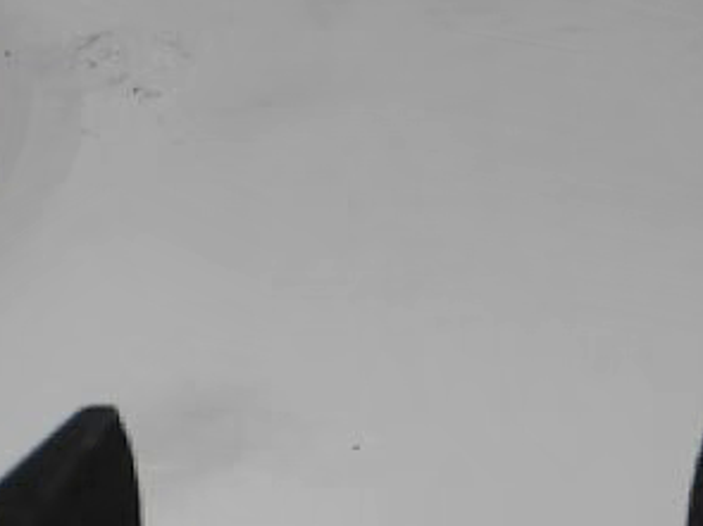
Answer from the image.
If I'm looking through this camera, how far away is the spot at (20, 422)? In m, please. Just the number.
0.391
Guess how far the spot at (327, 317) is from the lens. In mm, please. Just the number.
396
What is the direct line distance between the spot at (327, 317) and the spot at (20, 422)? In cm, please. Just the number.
10.5
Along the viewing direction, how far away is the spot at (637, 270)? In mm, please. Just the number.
388
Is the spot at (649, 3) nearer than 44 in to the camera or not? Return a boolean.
true
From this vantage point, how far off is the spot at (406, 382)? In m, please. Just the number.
0.377
